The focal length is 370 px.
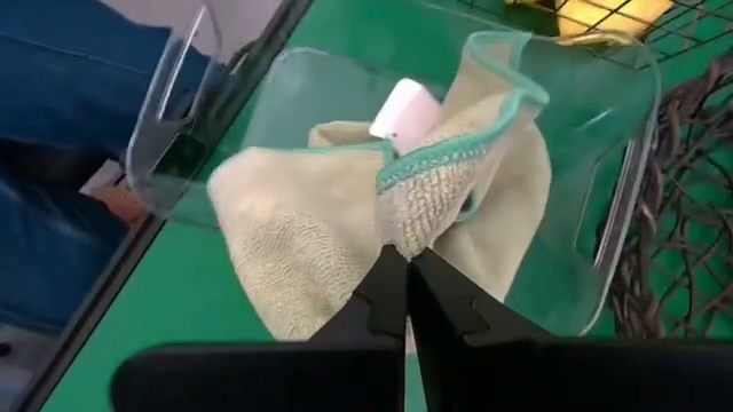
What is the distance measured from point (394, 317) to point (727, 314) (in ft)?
1.128

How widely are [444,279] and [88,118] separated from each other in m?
0.489

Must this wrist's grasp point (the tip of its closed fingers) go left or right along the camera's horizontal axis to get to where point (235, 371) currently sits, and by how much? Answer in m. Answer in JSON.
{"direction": "left", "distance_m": 0.022}

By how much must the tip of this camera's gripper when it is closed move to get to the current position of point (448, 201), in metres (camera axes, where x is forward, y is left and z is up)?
(0.001, -0.015, 0.019)

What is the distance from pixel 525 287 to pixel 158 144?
0.897ft

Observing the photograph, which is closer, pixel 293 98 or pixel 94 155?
pixel 293 98

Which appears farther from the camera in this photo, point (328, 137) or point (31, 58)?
point (31, 58)

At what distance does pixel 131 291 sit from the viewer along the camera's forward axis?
0.967ft

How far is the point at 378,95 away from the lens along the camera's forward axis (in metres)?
0.307

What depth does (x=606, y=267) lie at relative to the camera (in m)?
0.189

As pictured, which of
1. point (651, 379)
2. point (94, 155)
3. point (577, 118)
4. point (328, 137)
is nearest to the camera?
point (651, 379)

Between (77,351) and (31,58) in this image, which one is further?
(31,58)

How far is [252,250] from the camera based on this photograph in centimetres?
14.0

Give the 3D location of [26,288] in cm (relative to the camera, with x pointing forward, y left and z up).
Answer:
(44.0, 40.2, -10.1)

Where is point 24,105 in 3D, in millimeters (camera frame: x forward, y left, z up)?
(409, 375, 109)

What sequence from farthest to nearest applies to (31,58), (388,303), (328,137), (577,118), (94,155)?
(94,155) > (31,58) > (577,118) > (328,137) > (388,303)

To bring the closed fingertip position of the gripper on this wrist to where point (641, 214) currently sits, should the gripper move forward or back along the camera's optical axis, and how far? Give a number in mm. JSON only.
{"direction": "forward", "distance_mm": 75}

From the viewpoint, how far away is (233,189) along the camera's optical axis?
0.483 feet

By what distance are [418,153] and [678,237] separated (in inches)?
11.12

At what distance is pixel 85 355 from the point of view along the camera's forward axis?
0.290 metres

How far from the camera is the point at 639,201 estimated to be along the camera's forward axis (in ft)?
0.605

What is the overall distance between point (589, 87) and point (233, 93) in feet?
0.942

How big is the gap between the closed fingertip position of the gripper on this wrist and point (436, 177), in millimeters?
29

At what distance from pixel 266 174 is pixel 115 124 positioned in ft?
1.244

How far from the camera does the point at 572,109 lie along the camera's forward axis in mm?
294

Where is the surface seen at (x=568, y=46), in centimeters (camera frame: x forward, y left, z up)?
(29.4, -16.4, 12.6)

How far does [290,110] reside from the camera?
308 millimetres
